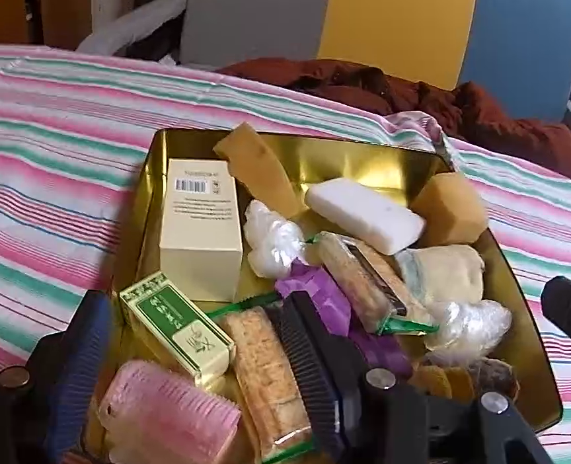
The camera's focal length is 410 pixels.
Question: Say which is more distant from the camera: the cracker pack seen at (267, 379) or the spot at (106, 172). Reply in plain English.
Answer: In terms of distance to the camera, between the cracker pack seen at (267, 379) and the spot at (106, 172) the larger belongs to the spot at (106, 172).

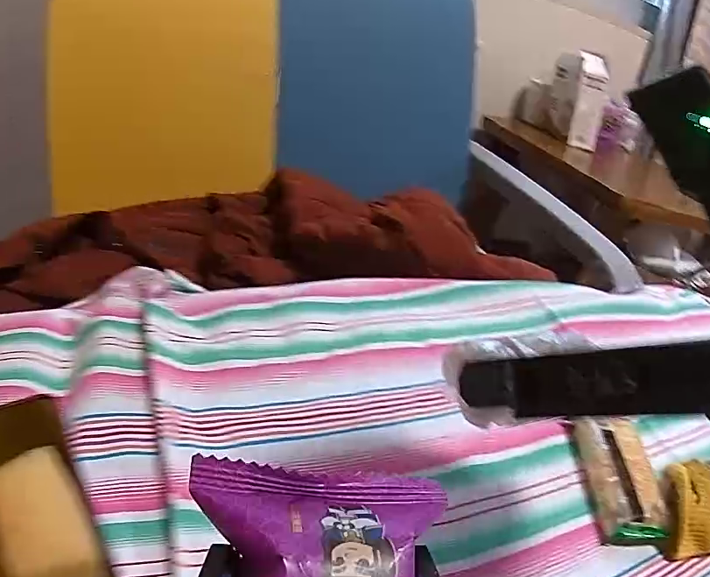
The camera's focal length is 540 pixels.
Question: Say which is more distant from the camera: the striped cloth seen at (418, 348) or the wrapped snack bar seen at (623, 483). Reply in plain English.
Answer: In terms of distance to the camera, between the striped cloth seen at (418, 348) and the wrapped snack bar seen at (623, 483) the larger belongs to the striped cloth.

